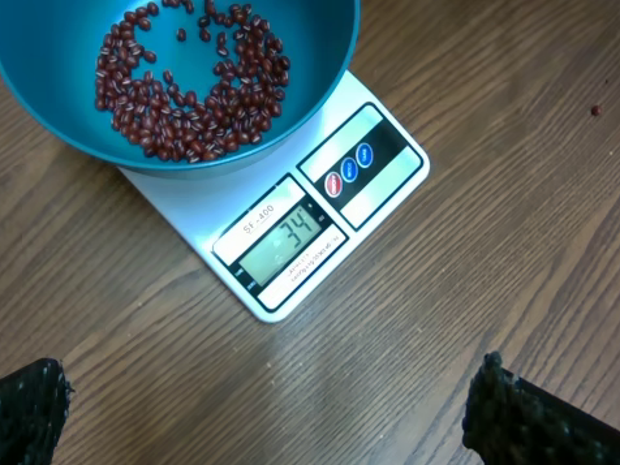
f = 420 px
camera depth of the spot at (150, 145):
8.9 in
the spot at (334, 39) z distance from camera:
8.6 in
estimated 3D distance, the spot at (575, 292) to the spot at (150, 145):
11.4 in
the spot at (529, 29) camera depth:
13.3 in
sensor-to-spot at (160, 319) distance:
9.9 in
depth of the spot at (603, 339):
11.6 in
depth to the spot at (575, 292):
11.8 in
estimated depth of the spot at (104, 77):
9.1 in
